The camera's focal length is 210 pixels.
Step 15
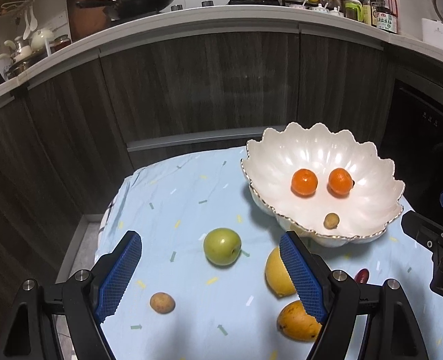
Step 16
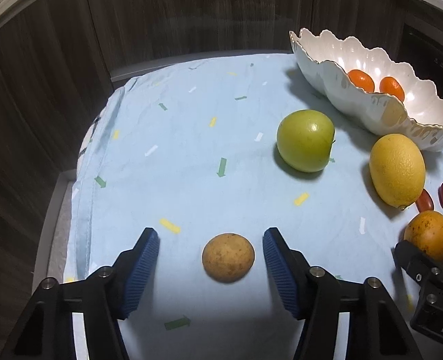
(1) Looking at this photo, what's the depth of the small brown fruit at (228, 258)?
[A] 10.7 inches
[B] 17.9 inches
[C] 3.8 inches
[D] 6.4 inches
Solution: C
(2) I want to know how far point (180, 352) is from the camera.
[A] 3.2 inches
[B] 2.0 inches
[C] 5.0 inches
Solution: A
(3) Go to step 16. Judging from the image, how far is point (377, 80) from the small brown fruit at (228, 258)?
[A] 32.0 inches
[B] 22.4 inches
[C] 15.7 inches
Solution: C
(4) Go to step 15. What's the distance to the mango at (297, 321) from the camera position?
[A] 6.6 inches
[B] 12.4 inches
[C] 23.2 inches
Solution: A
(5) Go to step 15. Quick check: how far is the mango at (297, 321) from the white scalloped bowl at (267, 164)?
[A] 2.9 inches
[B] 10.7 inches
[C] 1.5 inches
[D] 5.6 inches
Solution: B
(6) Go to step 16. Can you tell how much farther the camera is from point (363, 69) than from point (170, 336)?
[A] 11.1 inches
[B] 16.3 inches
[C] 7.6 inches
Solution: C
